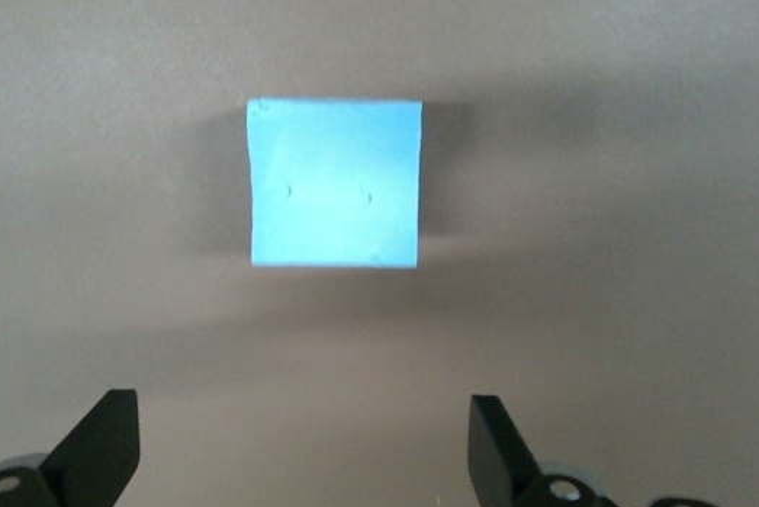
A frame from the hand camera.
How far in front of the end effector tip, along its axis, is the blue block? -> 3.9 cm more.
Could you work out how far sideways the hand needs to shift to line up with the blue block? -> Estimate: 0.8 cm to the right.
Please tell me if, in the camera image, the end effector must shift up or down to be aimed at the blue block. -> Move up in the image.
